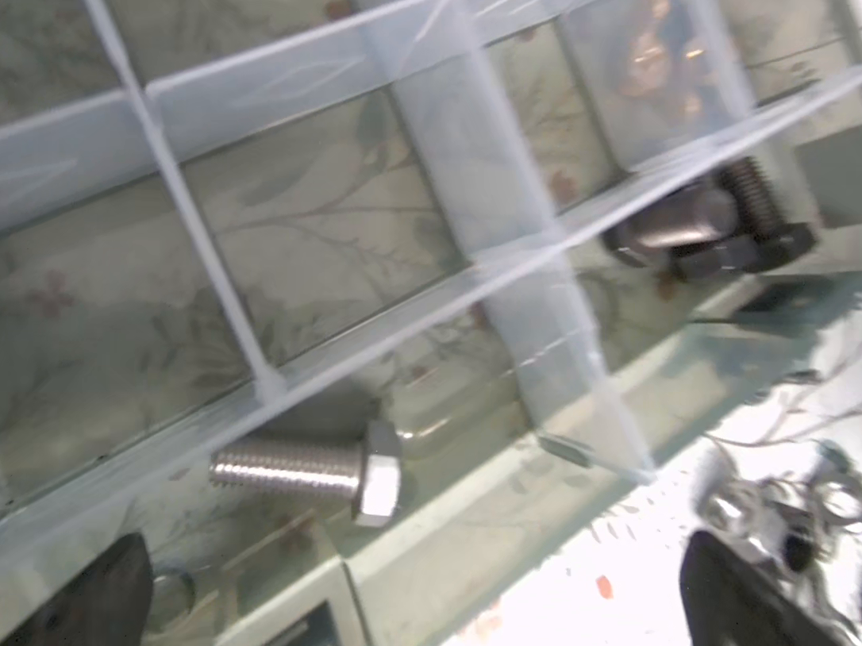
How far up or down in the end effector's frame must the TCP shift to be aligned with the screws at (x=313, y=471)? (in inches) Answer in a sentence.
The gripper's vertical error to the screws at (x=313, y=471), expressed in its own frame, is 0.9 in down.

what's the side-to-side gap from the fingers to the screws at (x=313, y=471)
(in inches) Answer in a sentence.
The side offset from the fingertips to the screws at (x=313, y=471) works out to 1.1 in left.

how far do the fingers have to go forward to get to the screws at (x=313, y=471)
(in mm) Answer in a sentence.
Along the tool axis, the screws at (x=313, y=471) sits beyond the tool tip by 41 mm.

